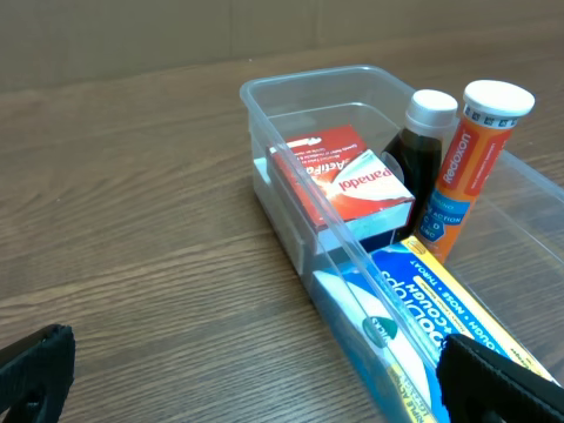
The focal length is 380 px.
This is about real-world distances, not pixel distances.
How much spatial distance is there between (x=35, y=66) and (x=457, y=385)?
1.948 ft

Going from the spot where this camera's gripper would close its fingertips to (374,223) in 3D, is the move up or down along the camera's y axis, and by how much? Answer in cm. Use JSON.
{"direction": "up", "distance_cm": 2.6}

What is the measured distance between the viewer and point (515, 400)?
7.1 cm

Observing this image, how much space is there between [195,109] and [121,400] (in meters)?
0.352

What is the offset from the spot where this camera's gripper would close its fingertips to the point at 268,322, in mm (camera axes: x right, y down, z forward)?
(-2, 41, 164)

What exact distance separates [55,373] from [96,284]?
0.207 meters

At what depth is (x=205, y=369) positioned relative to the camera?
232mm

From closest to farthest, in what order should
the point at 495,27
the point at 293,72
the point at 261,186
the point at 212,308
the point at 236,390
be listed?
the point at 236,390
the point at 212,308
the point at 261,186
the point at 293,72
the point at 495,27

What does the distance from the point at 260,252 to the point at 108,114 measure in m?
0.292

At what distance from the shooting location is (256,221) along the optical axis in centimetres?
33.1

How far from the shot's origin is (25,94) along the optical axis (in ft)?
1.602

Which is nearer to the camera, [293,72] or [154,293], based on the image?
[154,293]

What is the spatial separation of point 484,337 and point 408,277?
0.171 ft

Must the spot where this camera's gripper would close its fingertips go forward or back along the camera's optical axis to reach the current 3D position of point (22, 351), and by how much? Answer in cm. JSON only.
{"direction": "back", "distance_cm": 2.2}

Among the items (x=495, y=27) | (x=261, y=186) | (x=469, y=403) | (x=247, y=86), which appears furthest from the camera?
(x=495, y=27)

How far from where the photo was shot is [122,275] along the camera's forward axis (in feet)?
0.919

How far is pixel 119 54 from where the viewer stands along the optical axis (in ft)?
1.725

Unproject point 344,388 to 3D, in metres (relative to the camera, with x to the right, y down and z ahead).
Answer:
(0.037, 0.106, 0.230)

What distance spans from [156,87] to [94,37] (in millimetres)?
105

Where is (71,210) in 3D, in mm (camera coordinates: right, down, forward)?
(-189, -1, 329)

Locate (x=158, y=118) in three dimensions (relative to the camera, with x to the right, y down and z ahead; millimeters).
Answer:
(-151, -114, 455)

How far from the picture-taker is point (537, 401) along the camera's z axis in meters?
0.066

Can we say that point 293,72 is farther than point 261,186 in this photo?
Yes

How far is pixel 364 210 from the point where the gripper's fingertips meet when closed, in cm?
16.4

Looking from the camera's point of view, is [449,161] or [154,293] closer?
[449,161]

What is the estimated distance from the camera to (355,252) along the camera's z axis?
197mm

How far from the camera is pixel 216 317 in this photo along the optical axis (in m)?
0.259
